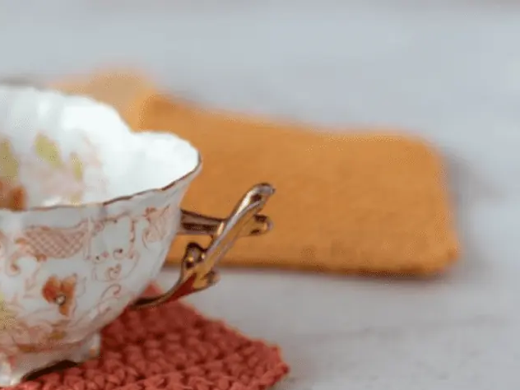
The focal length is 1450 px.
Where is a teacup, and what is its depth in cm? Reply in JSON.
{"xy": [17, 221], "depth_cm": 31.9}
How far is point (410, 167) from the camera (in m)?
0.482
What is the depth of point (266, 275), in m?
0.435
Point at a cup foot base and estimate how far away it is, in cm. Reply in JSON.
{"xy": [12, 363], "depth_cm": 34.8}
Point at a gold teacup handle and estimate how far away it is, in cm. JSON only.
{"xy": [218, 244], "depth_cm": 35.3}
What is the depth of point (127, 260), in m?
0.337
